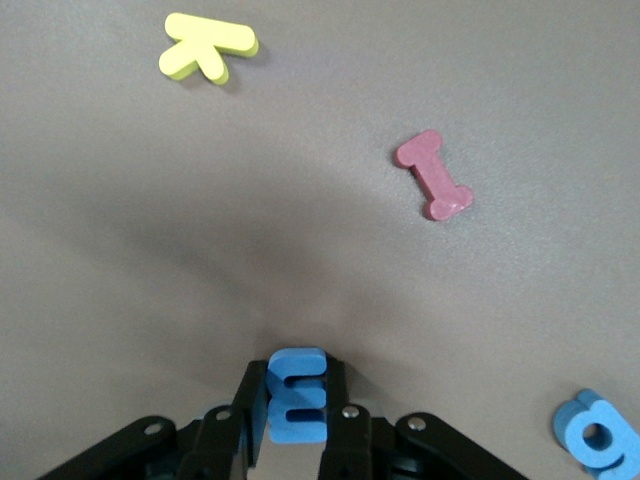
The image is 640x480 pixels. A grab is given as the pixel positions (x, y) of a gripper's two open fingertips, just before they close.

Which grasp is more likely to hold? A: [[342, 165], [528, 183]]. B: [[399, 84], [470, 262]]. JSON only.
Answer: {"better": "B", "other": "slips"}

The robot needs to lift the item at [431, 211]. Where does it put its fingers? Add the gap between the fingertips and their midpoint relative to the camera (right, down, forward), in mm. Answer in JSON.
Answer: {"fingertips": [[382, 89], [473, 264]], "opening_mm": 74, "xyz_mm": [40, -24, 144]}

